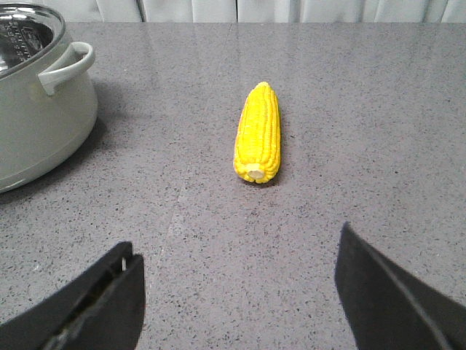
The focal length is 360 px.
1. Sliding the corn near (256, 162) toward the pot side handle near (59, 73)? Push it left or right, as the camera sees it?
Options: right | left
left
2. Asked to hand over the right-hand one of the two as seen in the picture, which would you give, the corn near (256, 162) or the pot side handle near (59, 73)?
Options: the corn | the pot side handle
the corn
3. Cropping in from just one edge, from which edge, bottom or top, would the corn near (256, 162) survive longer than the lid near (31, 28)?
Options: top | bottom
top
